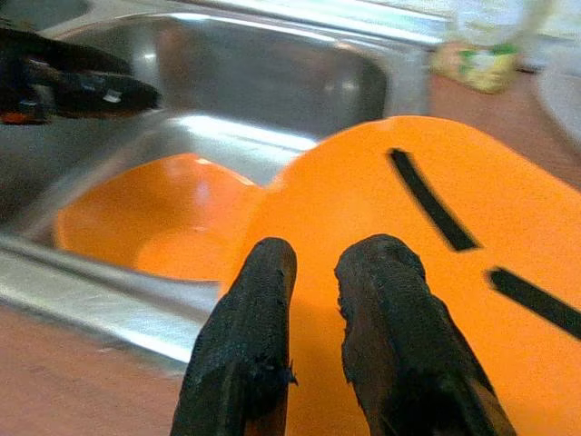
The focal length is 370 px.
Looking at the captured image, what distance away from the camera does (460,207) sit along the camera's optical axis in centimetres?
19.6

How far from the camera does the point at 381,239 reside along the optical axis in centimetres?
9.4

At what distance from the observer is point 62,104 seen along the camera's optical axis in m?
0.223

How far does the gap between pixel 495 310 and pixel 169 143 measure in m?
0.452

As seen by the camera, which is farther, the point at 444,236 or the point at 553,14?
the point at 553,14

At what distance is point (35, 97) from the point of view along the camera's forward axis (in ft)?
0.698

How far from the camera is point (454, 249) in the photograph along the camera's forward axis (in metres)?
0.176

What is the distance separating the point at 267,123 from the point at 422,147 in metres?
0.317

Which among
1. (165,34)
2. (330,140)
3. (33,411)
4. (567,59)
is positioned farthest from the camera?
(165,34)

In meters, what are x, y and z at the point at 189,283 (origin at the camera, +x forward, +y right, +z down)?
(0.167, -0.046, 0.031)

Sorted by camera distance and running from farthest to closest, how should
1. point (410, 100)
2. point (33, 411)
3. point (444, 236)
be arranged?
1. point (410, 100)
2. point (444, 236)
3. point (33, 411)

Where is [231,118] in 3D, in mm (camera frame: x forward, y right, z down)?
(521, -82, -138)

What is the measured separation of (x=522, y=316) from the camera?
154 mm

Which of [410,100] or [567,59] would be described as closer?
[410,100]

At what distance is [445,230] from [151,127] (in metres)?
0.437

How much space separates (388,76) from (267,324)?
0.359 metres

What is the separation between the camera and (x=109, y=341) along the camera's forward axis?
0.143m

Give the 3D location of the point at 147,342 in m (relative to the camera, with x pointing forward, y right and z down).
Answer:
(0.143, -0.056, 0.050)

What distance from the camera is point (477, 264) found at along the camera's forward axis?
171 millimetres

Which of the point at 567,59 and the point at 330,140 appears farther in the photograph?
the point at 567,59

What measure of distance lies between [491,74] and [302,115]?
223 millimetres

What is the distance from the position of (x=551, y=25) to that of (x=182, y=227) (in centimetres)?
47.2

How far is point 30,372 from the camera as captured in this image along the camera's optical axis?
0.441 feet
